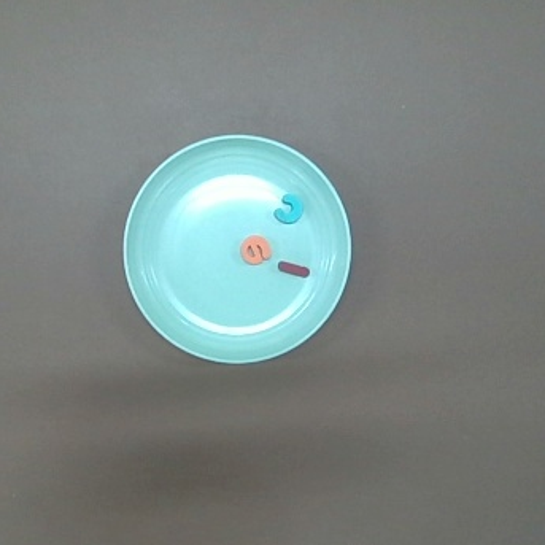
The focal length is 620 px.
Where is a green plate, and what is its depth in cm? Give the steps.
Location: (228, 310)
Opposite edges: (237, 135), (237, 363)
Size in the image = 363 - 135 = 228 px
True size ≈ 19.6 cm
Distance = focal length × true size / size in the image = 620 × 19.6 / 228 = 53.3 cm
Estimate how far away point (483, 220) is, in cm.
55.2
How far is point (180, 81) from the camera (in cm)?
53.5
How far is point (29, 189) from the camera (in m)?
0.551
